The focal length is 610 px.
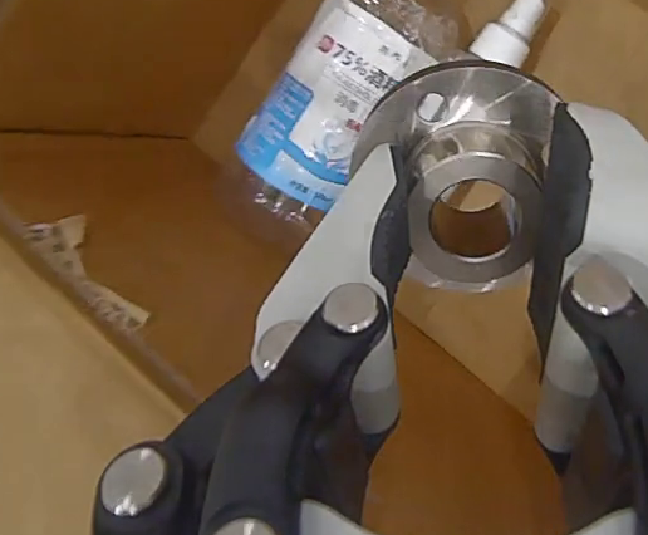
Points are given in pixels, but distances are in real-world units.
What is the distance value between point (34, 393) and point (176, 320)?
0.046 metres

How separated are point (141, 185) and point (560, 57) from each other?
0.691 feet

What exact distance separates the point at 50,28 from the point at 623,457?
0.823 feet

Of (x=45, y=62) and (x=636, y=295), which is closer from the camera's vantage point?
(x=636, y=295)

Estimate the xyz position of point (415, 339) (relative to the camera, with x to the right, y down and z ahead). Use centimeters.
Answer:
(4.5, 3.9, 32.4)

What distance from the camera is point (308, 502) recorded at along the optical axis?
0.071 metres

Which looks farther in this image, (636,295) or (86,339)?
(86,339)

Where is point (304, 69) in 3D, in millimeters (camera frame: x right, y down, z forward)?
(-12, -89, 278)

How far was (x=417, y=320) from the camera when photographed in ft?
1.104

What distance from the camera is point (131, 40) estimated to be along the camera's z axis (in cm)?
27.9

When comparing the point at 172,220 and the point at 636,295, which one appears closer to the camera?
the point at 636,295

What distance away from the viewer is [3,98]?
254 millimetres

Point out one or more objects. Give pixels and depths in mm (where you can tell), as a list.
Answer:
- slim white spray bottle (505, 21): 271 mm
- clear bottle (328, 94)

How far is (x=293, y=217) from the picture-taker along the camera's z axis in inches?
11.85

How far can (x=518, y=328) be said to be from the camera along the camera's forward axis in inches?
12.42

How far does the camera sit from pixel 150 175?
12.17 inches

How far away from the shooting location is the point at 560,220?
9.3 cm

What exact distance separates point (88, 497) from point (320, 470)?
0.489 ft
